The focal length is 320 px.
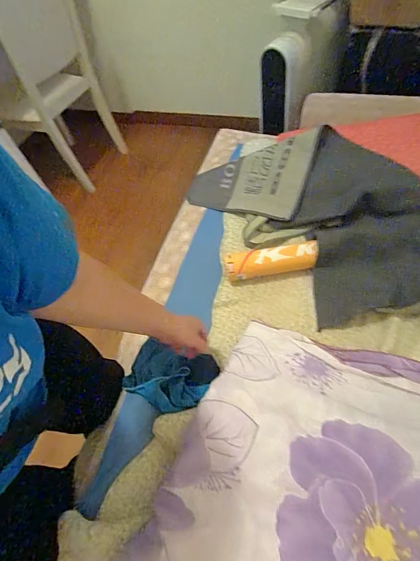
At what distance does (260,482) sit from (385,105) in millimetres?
1183

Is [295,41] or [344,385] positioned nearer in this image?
[344,385]

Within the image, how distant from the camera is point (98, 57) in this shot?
156.4 cm

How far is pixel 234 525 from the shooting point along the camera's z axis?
0.50 metres

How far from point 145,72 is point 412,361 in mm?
1787

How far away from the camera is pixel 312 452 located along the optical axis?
0.54 metres

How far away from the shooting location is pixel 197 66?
1.55 meters

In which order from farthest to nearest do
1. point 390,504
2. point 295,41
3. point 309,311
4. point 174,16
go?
point 174,16 > point 295,41 > point 309,311 > point 390,504

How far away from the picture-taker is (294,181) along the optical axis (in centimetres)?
92.1

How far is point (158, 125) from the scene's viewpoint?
79.25 inches

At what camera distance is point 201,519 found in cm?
50.8

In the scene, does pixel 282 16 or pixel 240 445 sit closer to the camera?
pixel 240 445

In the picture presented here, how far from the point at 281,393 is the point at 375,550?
0.24 meters

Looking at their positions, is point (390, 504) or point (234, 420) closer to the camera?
point (390, 504)

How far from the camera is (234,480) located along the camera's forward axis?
21.19 inches

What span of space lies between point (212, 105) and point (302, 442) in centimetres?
179.2

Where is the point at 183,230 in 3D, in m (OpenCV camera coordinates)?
(-0.071, -0.149, 0.953)

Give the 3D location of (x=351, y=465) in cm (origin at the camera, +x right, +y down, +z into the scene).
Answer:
(22.7, 29.1, 51.3)

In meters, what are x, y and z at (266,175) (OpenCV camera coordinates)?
(0.176, -0.322, 0.957)

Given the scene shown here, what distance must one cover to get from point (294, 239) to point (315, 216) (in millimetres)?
90

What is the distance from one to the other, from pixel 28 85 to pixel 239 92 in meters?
0.97

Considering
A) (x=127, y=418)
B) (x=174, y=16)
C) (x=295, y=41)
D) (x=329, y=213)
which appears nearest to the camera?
(x=127, y=418)

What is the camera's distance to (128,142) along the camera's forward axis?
1.90 metres
